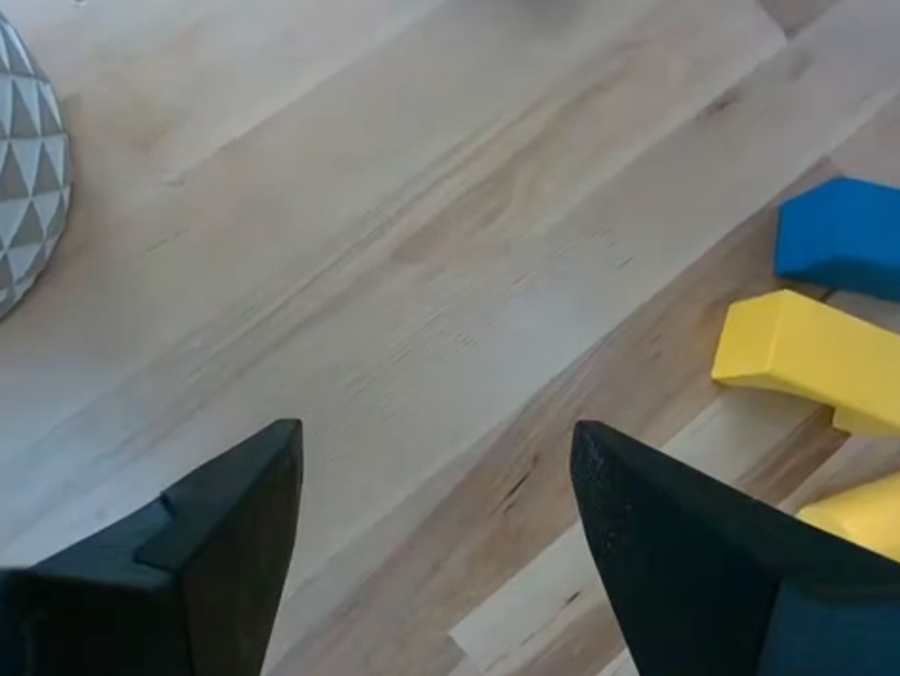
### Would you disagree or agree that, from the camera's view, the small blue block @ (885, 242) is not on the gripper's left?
Agree

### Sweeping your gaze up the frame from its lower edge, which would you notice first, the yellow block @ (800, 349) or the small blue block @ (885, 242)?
The yellow block

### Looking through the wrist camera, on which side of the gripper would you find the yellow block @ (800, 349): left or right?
Right

